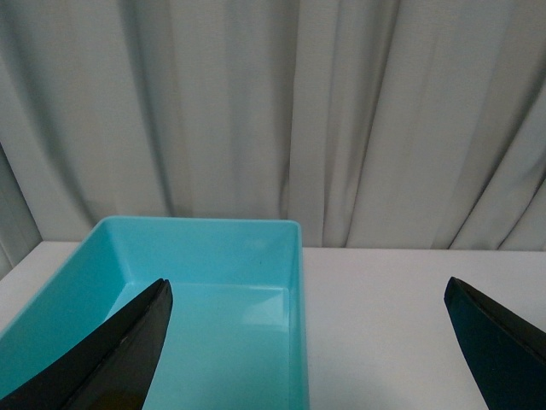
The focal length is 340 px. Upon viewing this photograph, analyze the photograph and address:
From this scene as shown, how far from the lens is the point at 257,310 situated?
427 millimetres

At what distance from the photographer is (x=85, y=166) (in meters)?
0.466

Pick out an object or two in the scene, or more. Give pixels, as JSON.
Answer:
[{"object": "rectangular turquoise plastic bin", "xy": [205, 230]}]

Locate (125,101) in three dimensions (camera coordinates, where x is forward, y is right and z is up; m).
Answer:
(0.392, -0.170, 0.126)

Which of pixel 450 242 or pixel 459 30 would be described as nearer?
pixel 459 30

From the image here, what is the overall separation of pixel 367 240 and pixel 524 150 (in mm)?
232

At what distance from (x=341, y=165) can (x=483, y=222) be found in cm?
24.3

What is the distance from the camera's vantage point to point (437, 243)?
0.534 m

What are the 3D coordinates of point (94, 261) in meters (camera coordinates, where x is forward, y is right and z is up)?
(0.391, -0.206, -0.060)

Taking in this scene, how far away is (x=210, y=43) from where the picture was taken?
362 mm

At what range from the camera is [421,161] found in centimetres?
43.4

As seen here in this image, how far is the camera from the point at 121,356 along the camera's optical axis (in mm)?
73

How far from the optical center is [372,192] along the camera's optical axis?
46.3 cm

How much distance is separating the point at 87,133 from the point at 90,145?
17 millimetres

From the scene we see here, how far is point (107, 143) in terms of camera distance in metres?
0.424

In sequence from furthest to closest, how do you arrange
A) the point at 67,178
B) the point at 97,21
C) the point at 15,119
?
the point at 67,178 > the point at 15,119 > the point at 97,21

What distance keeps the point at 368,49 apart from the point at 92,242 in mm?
382

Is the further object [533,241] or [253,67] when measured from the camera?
[533,241]
